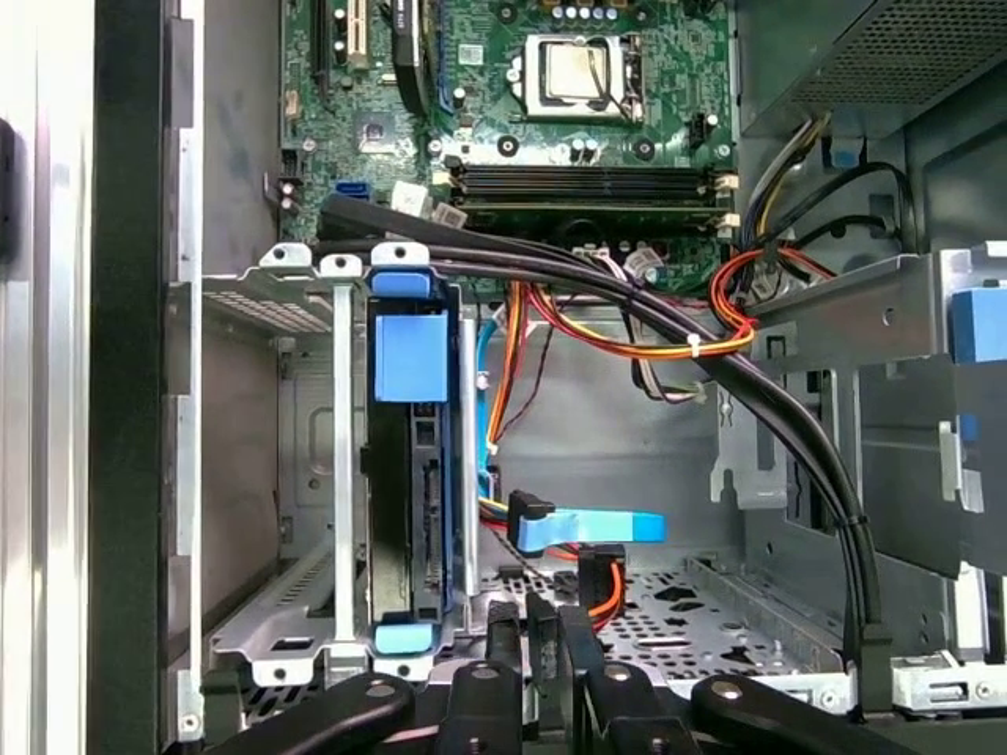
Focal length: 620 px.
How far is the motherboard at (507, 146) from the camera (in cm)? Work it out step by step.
Actual size ≈ 24.3 cm
Edge pixels: (280, 146), (732, 146)
Size in the image = 732 − 280 = 452 px
Distance = focal length × actual size ÷ size in the image = 620 × 24.3 ÷ 452 = 33.3 cm
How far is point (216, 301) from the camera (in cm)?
21.9
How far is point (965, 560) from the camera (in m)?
0.184
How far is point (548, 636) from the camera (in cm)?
14.2
